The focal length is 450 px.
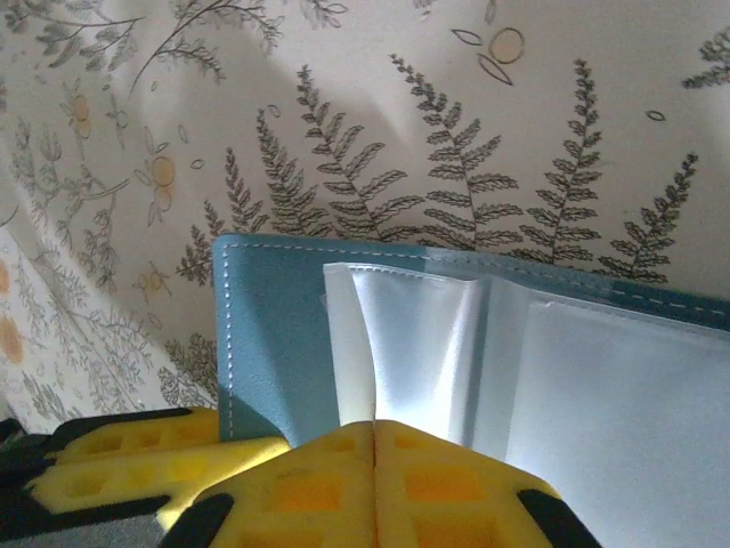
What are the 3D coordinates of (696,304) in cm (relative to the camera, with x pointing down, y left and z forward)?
(0.6, -6.4, 8.6)

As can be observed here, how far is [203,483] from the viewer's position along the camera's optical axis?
0.380ft

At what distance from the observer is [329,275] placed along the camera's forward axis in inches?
4.75

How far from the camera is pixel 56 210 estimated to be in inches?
8.22

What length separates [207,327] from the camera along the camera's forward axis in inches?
6.51

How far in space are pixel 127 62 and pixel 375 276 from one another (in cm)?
12.9

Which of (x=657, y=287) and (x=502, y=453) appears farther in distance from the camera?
(x=502, y=453)

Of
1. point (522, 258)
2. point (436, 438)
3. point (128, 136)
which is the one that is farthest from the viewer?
point (128, 136)

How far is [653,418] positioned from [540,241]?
4.3cm

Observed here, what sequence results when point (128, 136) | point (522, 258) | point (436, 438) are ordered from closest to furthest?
point (436, 438), point (522, 258), point (128, 136)

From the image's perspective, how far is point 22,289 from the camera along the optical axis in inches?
9.55

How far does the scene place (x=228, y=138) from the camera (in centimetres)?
14.3

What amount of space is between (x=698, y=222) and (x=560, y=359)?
0.04 meters

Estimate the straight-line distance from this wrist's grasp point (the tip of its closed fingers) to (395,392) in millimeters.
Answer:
29

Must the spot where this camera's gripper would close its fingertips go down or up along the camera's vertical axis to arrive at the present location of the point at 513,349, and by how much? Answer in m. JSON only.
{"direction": "up", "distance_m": 0.018}

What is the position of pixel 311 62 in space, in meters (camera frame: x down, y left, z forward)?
(-0.058, 0.016, 0.122)

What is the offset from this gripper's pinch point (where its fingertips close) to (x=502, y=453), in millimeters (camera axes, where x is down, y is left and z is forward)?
(9, -32, 16)

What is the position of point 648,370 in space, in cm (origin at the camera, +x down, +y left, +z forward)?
(2.0, -5.8, 9.1)

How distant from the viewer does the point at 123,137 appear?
172 mm

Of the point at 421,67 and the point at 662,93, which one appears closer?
the point at 662,93

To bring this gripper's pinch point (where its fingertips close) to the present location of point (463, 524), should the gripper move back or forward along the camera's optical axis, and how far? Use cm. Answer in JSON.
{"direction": "back", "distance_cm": 3.5}

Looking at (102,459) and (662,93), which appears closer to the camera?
(662,93)

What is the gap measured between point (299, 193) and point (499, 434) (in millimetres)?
85

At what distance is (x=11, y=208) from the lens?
0.762ft

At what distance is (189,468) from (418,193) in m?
0.10

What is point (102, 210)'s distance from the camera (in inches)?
7.41
